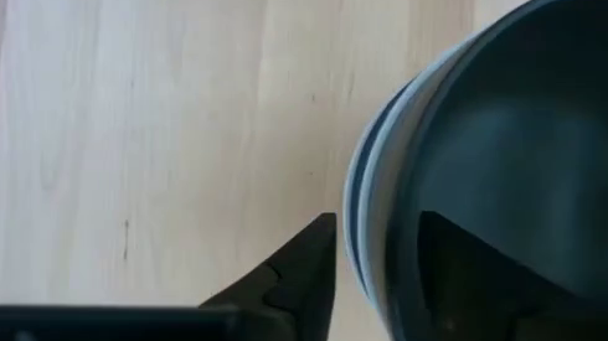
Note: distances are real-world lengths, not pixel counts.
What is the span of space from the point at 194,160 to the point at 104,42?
8.6 cm

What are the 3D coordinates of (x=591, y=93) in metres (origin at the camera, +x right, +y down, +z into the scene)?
(0.102, -0.027, 0.133)

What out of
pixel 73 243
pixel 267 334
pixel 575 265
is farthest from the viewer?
pixel 73 243

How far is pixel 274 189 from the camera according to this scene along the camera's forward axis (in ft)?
0.827

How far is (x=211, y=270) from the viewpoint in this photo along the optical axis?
9.77 inches

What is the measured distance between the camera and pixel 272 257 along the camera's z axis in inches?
3.05

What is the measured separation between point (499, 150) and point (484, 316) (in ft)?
0.306

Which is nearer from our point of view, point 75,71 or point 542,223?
point 542,223

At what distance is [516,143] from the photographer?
140mm

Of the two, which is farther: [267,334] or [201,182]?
[201,182]

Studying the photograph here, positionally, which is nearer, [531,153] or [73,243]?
[531,153]

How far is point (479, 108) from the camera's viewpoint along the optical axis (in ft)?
0.448

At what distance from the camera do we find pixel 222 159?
0.249m

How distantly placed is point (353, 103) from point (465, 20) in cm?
10.2

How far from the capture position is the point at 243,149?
0.822ft

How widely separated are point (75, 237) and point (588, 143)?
0.260 metres

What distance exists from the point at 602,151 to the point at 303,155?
160mm

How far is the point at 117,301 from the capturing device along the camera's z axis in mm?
243

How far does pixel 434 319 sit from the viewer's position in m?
0.087

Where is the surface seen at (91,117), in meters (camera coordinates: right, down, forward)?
(-0.122, -0.031, 0.242)

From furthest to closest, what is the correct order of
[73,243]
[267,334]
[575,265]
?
[73,243]
[575,265]
[267,334]

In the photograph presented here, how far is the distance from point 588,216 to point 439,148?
6.2 centimetres

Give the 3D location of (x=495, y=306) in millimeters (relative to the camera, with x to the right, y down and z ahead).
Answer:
(29, 21, 59)
